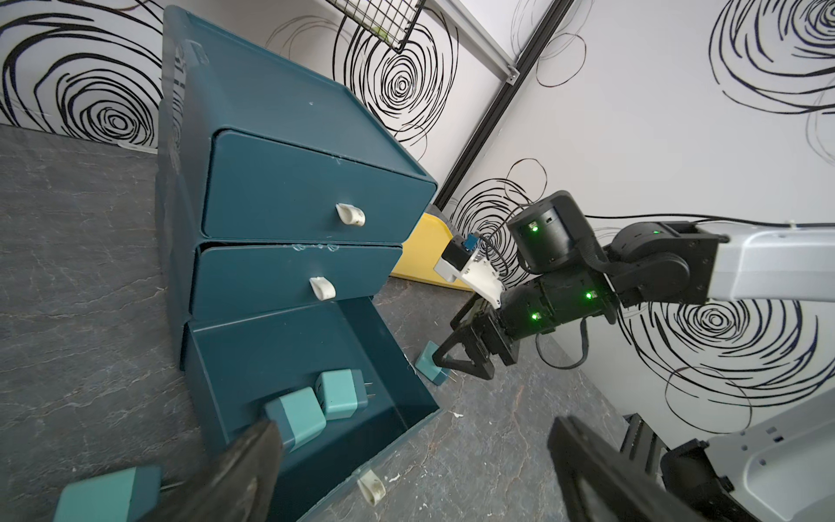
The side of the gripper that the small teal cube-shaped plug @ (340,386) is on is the left.
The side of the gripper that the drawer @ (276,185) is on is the left.
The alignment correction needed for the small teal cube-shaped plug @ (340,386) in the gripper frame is 0.08 meters to the left and 0.15 meters down.
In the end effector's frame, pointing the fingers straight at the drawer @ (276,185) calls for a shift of 0.09 meters to the left and 0.04 meters up.
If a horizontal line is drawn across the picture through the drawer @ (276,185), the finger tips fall below it.
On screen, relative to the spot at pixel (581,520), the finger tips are higher.
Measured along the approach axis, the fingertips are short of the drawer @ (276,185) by 0.13 meters.
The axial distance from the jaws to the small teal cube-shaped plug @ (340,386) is 0.15 meters.
